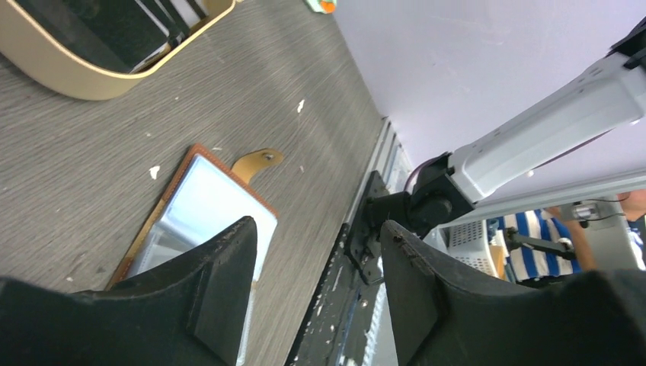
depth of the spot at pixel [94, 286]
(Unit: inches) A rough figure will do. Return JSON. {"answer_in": 7}
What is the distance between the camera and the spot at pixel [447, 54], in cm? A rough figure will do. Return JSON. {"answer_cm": 62}
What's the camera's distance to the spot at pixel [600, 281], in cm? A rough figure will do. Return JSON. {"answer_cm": 4}
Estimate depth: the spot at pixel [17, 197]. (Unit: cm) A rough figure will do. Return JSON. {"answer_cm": 16}
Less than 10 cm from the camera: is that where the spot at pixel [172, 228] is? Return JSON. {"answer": false}
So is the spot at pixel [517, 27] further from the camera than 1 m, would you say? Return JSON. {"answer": false}
